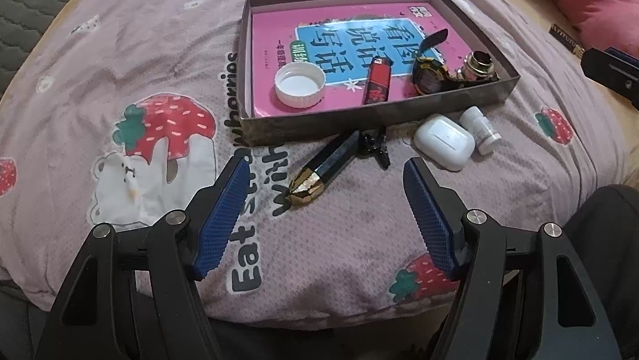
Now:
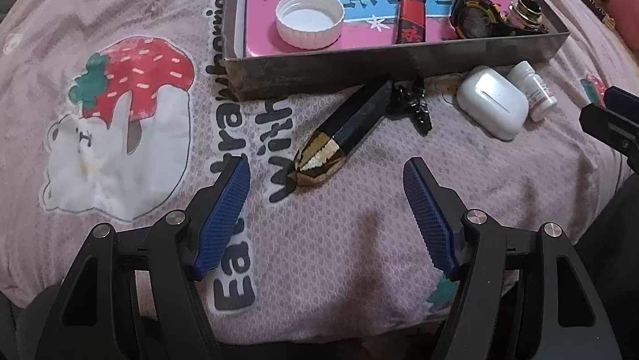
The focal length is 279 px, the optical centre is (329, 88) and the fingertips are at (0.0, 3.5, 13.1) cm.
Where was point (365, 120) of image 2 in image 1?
[339, 159]
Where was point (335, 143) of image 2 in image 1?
[316, 175]
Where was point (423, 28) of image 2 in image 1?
[386, 88]
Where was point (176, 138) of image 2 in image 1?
[206, 173]
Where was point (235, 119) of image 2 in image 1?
[248, 159]
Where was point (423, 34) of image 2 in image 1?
[386, 94]
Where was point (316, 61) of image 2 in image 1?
[305, 118]
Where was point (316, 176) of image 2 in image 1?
[304, 197]
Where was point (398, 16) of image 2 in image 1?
[368, 78]
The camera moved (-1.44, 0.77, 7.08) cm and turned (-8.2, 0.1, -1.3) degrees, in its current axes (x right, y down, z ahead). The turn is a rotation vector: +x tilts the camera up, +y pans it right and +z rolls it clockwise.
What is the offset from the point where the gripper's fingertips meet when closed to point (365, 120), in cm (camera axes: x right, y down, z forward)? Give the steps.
Match in image 1: (339, 159)
Lens distortion: small
Corrected for the turn = (339, 159) rotated by (8.2, -0.1, 1.3) degrees = (337, 118)
Disparity in x = 337 - 365 = -28 px
Pixels from centre = 337 - 329 = 8 px
Depth = (focal length * move right - pixels from centre * move ahead) / disparity = (279 * (-1.44) - 8 * 7.08) / (-28) = (-401.76 - 56.64) / (-28) = -458.4 / (-28) = 16.4 cm
Right of the camera = (x - centre x) * depth / focal length = (365 - 329) * 16.4 / 279 = 2.1 cm
Down from the camera = (y - centre y) * depth / focal length = (120 - 88) * 16.4 / 279 = 1.9 cm
From the fingertips = (right, down, depth) - fingertips = (2.1, 1.9, 16.4) - (0.0, 3.5, 13.1) = (2.1, -1.6, 3.3) cm
Between the fingers? no
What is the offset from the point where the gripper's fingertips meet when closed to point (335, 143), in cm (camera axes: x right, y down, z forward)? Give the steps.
Match in image 1: (316, 175)
Lens distortion: small
Corrected for the turn = (316, 175) rotated by (8.2, -0.1, 1.3) degrees = (314, 132)
Disparity in x = 314 - 335 = -21 px
Pixels from centre = 314 - 329 = -15 px
Depth = (focal length * move right - pixels from centre * move ahead) / disparity = (279 * (-1.44) - (-15) * 7.08) / (-21) = (-401.76 - (-106.2)) / (-21) = -295.56 / (-21) = 14.1 cm
Right of the camera = (x - centre x) * depth / focal length = (335 - 329) * 14.1 / 279 = 0.3 cm
Down from the camera = (y - centre y) * depth / focal length = (143 - 88) * 14.1 / 279 = 2.8 cm
From the fingertips = (right, down, depth) - fingertips = (0.3, 2.8, 14.1) - (0.0, 3.5, 13.1) = (0.3, -0.7, 1.0) cm
Between the fingers? maybe
